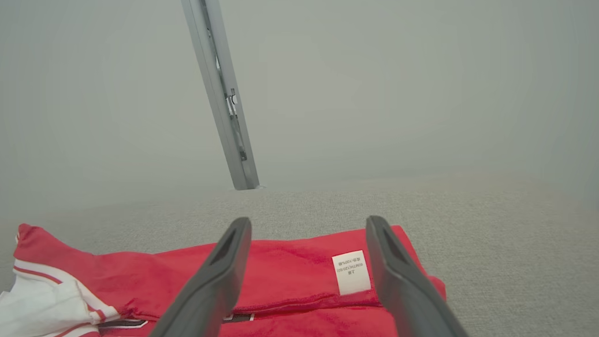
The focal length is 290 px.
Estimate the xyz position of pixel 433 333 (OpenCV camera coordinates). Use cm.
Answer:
(3.0, 3.7, 6.0)

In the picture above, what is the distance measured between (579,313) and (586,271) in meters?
0.056

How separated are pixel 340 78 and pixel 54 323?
0.630 meters

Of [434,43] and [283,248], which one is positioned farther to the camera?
[434,43]

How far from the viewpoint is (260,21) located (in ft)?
2.127

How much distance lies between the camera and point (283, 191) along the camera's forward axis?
17.65 inches

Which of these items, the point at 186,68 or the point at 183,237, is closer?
the point at 183,237

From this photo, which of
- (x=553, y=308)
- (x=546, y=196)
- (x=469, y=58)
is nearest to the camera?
(x=553, y=308)

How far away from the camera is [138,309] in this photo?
0.227 metres

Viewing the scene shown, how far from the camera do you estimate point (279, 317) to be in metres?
0.204

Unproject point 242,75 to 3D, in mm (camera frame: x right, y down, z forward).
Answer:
(-134, -216, 695)

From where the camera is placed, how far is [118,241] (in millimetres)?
360

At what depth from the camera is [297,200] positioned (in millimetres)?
406

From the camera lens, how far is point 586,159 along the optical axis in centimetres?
64.9

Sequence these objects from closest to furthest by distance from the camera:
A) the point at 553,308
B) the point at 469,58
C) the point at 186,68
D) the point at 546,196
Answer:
the point at 553,308 → the point at 546,196 → the point at 469,58 → the point at 186,68

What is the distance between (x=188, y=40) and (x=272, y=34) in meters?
0.192

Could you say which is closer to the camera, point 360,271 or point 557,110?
point 360,271

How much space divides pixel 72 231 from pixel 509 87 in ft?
2.831

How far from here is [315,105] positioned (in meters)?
0.696

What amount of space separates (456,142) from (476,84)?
132 mm

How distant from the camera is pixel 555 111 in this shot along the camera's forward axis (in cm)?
62.4

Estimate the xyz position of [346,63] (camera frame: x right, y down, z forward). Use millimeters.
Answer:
(102, -230, 654)

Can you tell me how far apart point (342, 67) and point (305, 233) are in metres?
0.456
